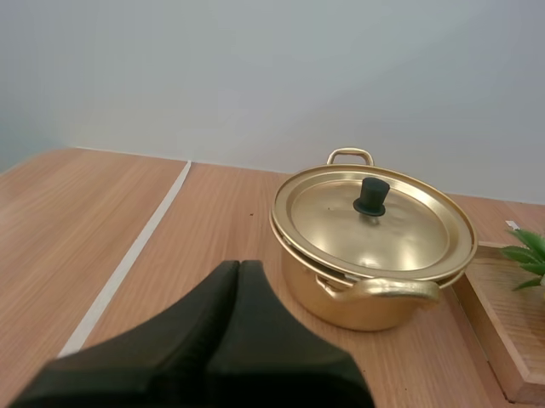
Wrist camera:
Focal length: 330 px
If I'm looking through this camera, how far away is the pot located at column 370, row 252?
[a] 24.5 centimeters
[b] 15.6 centimeters
a
Is the point at column 15, row 315 or the point at column 88, row 35 the nearer one?
[a] the point at column 88, row 35
[b] the point at column 15, row 315
b
Give me the depth of the black knob located at column 372, row 196.
[a] 27.1 centimeters
[b] 41.7 centimeters
a
Report the depth value at the point at column 515, row 126.
[a] 68.3 centimeters
[b] 107.0 centimeters
[c] 43.6 centimeters
[d] 167.5 centimeters
c
What depth does the camera see the point at column 16, row 36 at?
[a] 42.3 centimeters
[b] 72.5 centimeters
a
From the pot located at column 370, row 252, how far is the black knob located at column 372, row 196?
[a] 5.0 centimeters
[b] 20.2 centimeters
[c] 7.9 centimeters
[d] 12.7 centimeters
a
Give the depth of the point at column 489, row 168 relative to the camera.
[a] 21.4 centimeters
[b] 47.1 centimeters
b
Estimate the true distance between the point at column 489, row 168 and the point at column 16, row 36.
[a] 92.8 centimeters
[b] 66.2 centimeters
b
